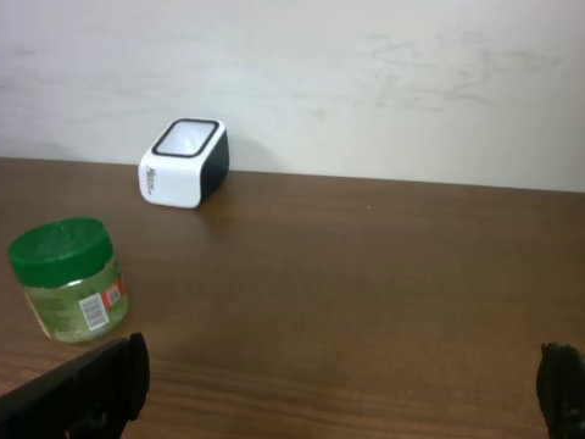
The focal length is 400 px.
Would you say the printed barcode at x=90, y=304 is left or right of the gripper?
left
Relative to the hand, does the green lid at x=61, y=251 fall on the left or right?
left
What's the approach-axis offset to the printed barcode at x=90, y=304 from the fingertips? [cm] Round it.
approx. 18 centimetres
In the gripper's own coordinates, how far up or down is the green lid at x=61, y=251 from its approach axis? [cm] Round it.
down by 7 centimetres
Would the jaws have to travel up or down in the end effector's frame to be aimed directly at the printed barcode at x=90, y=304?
down
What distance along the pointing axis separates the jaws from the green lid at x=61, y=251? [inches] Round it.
approx. 7 inches
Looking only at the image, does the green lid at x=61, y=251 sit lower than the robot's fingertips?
no
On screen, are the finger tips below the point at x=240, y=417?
no
